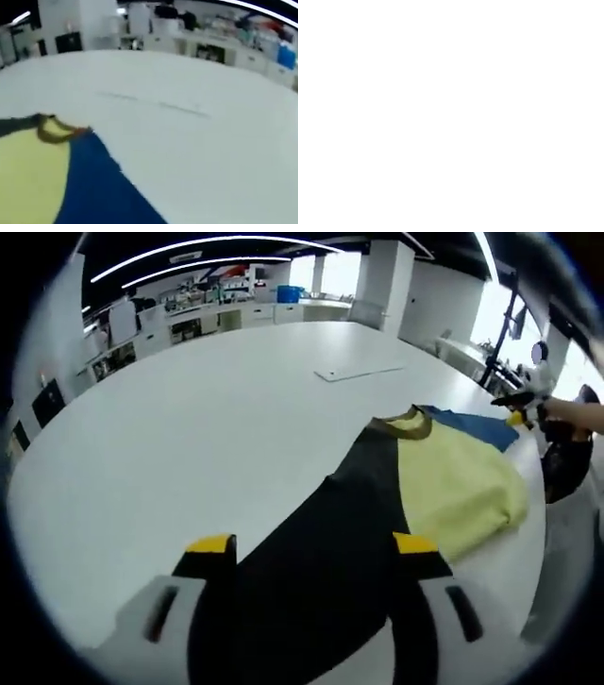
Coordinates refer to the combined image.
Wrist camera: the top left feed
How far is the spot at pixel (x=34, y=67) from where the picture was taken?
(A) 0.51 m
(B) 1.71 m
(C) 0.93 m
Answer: (C)
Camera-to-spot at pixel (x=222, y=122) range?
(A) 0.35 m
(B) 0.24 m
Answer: (A)
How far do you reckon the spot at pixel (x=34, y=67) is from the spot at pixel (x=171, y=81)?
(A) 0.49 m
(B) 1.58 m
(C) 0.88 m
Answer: (C)
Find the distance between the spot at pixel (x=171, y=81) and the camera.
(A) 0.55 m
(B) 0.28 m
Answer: (A)
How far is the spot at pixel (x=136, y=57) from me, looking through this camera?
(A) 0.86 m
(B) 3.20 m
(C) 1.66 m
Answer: (A)
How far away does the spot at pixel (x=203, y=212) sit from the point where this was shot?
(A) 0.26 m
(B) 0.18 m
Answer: (B)
